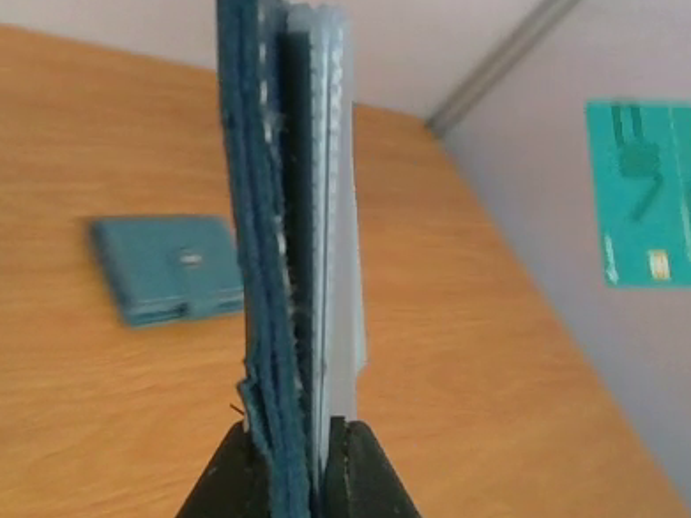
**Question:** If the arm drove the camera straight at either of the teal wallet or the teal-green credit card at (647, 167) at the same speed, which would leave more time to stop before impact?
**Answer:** The teal wallet.

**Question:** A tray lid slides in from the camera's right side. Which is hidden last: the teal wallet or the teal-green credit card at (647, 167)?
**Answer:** The teal wallet.

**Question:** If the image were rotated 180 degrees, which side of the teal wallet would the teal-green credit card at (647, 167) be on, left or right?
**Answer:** Left.

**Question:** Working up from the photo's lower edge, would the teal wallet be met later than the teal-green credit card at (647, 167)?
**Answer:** No.

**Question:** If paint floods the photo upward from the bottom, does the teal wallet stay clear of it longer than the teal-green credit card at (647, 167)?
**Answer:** No.

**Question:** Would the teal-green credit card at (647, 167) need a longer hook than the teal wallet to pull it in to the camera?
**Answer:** No.

